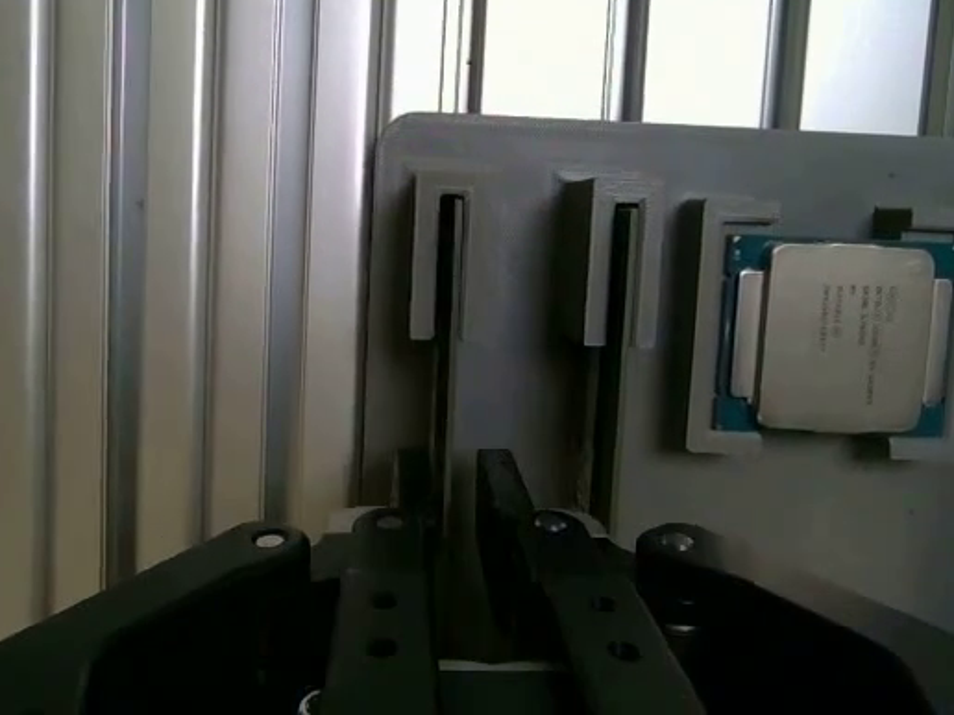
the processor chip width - 4 cm
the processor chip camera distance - 16 cm
